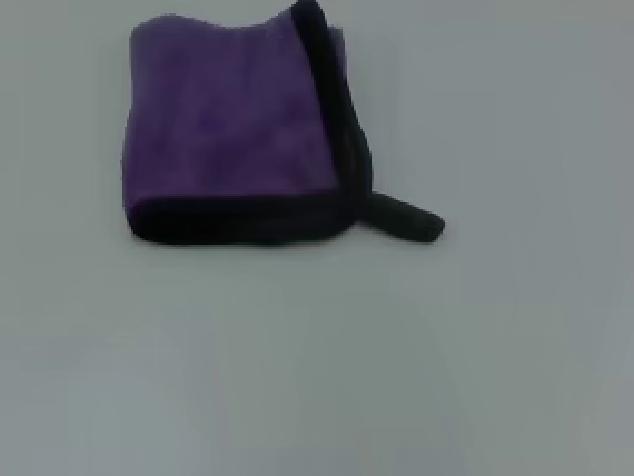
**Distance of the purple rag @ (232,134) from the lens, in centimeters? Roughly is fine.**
59 centimeters

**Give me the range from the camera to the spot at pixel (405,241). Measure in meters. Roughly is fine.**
0.58 meters

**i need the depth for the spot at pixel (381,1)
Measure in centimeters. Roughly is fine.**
66 centimeters

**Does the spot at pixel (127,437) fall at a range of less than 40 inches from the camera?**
yes

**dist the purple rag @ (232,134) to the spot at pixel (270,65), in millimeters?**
42 millimeters

